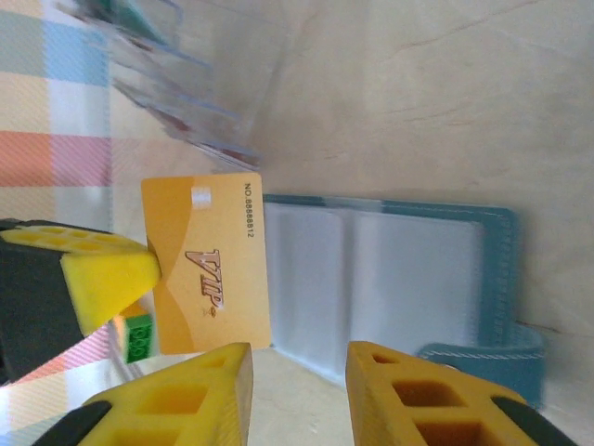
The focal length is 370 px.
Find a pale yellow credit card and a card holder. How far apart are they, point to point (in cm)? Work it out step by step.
Pale yellow credit card: pixel (202, 220), depth ≈ 16.3 cm
Card holder: pixel (411, 278), depth ≈ 15.3 cm
Gap in the image plane ≈ 9.3 cm
Depth gap = 16.3 - 15.3 = 1.0 cm
Total distance = √(gap in the image plane² + depth gap²) = √(9.3² + 1.0²) = 9.4 cm
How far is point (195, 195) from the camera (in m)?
0.161
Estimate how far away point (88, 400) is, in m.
0.064
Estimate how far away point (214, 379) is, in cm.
7.1
